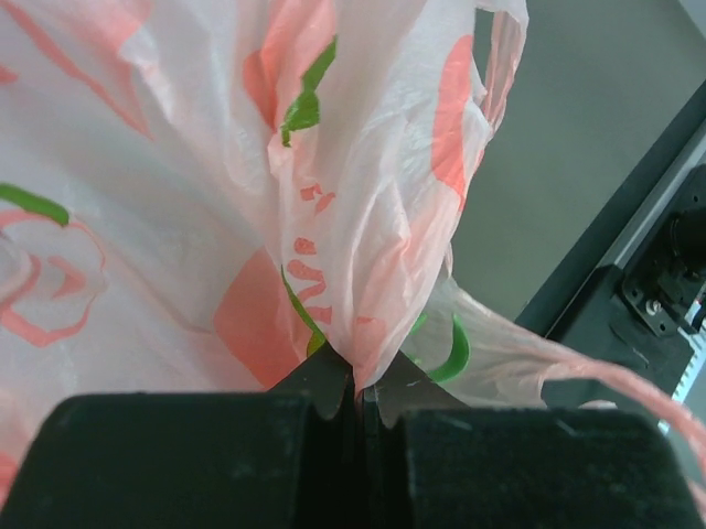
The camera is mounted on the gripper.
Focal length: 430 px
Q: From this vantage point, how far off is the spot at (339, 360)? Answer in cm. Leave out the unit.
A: 9.9
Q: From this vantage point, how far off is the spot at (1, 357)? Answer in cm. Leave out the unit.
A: 20.3
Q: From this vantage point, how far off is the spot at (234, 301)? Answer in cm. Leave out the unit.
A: 24.6
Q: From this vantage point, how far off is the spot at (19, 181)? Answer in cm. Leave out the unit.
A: 22.4
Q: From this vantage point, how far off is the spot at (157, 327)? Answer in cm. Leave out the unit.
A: 23.2
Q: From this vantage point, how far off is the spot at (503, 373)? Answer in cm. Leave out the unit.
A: 28.3
